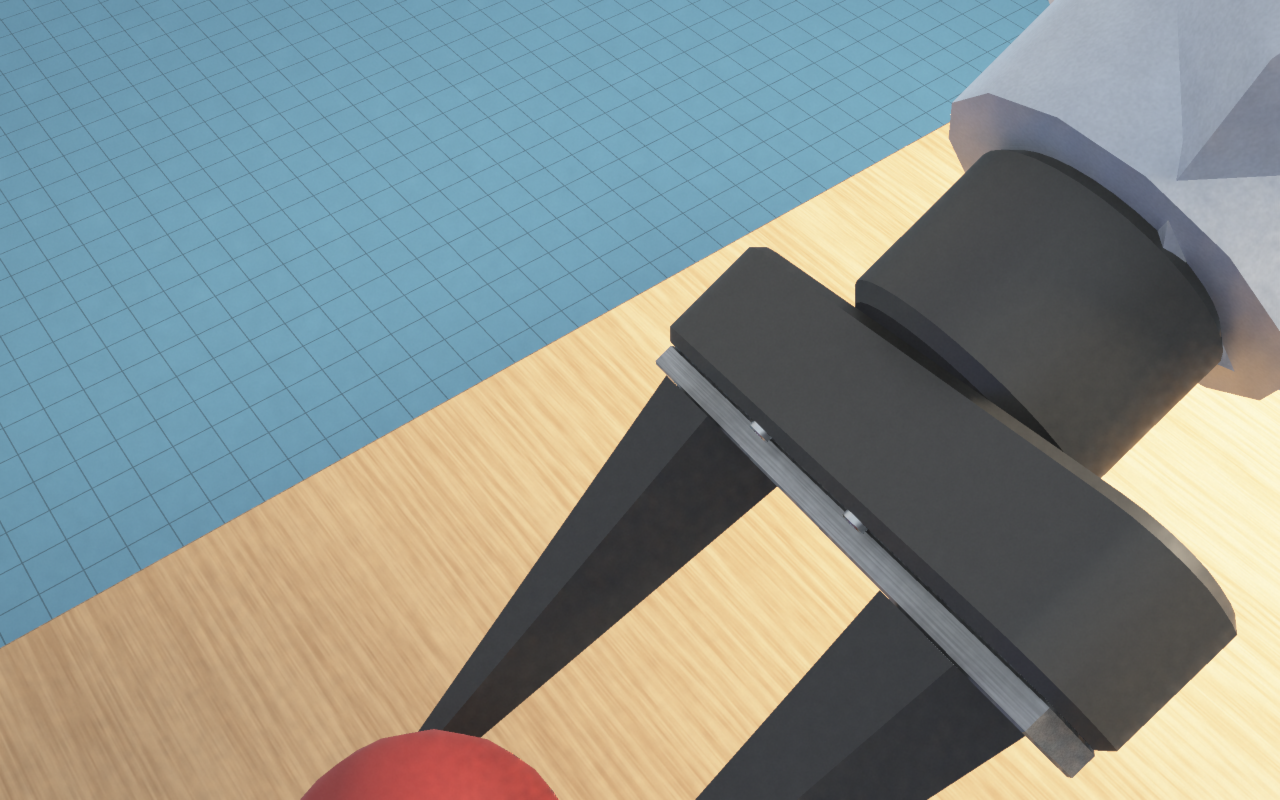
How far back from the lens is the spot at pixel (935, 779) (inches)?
7.8 in

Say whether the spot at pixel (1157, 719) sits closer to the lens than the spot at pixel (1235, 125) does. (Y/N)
N

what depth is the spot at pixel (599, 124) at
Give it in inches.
60.7 in

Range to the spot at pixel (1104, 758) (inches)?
14.9 in

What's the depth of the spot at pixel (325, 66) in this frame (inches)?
63.4 in

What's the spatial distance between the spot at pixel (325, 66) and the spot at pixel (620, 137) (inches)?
16.7 in

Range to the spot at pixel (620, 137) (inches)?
60.1 in

